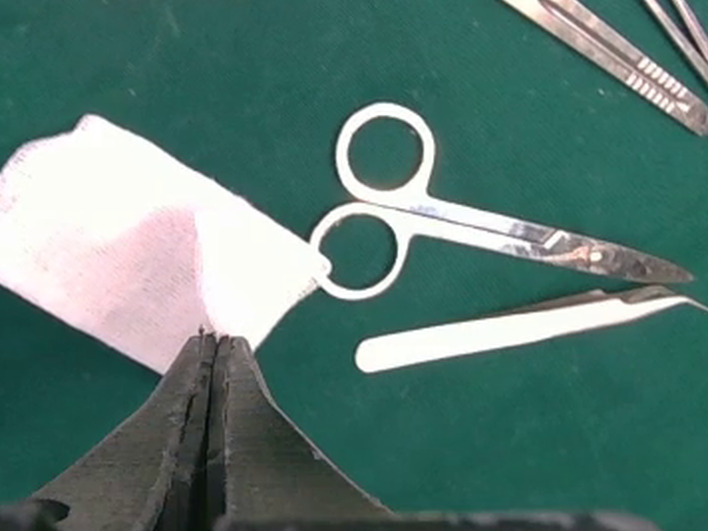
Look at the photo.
What's the depth to the surface at [701, 24]? (Unit: cm) 24.1
Distance from camera to the scalpel handle at [569, 28]: does it exceed 10 cm? (yes/no) Yes
Please tell me the depth of the surface at [223, 132] as seen from the camera. (Unit: cm) 18.9
Check: the surface at [426, 84] nearer than 9 cm to camera? (yes/no) No
Tell me: the surface at [279, 345] or the surface at [683, 426], which is nearer the camera? surface at [279, 345]
